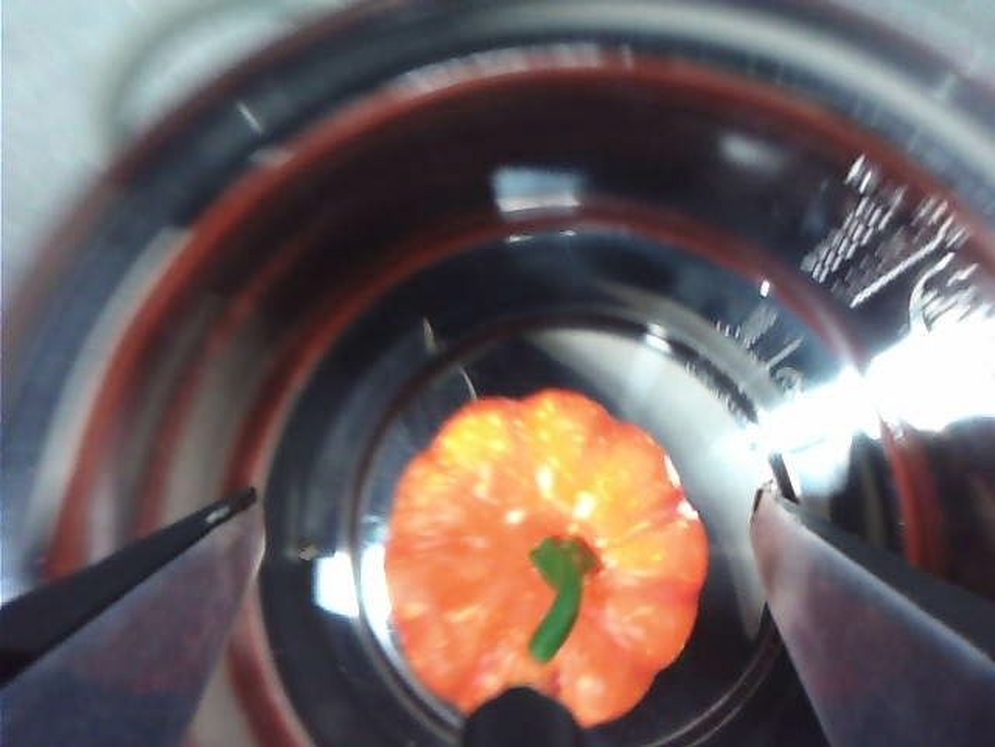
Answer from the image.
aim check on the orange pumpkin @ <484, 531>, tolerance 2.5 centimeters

Yes

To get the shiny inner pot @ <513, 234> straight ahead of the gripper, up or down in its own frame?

up

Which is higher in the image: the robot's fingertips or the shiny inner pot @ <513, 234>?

The shiny inner pot @ <513, 234>

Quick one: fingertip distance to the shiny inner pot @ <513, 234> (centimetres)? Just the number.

10.3

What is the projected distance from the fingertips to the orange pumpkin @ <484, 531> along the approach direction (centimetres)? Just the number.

0.7

